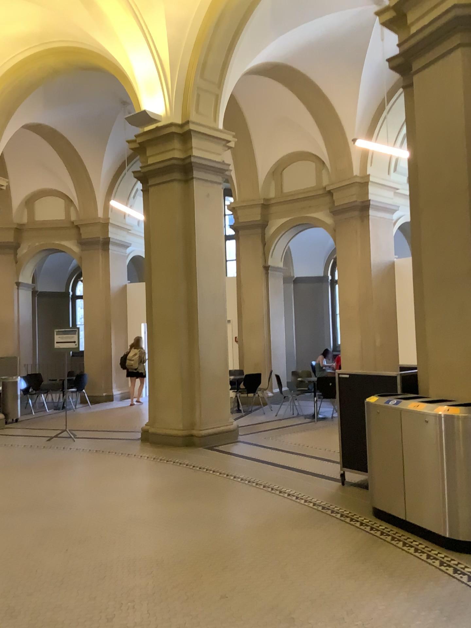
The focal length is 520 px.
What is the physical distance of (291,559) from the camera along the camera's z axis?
11.8 feet

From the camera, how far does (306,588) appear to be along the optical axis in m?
3.19

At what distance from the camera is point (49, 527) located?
4.29m

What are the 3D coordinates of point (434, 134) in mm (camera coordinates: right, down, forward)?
(1745, -1505, 4574)

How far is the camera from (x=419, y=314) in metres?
4.78

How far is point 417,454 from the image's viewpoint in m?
3.90

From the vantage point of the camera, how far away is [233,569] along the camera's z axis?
348 centimetres

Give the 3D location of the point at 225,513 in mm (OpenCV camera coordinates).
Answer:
(-77, 1793, 4566)

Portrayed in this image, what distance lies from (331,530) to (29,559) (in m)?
2.24

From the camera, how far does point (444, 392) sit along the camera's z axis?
4504 mm

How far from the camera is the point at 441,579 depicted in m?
3.28

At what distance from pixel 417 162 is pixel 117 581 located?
4119 millimetres

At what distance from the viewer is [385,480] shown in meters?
4.21

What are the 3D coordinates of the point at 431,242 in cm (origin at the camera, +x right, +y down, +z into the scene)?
(175, -57, 464)
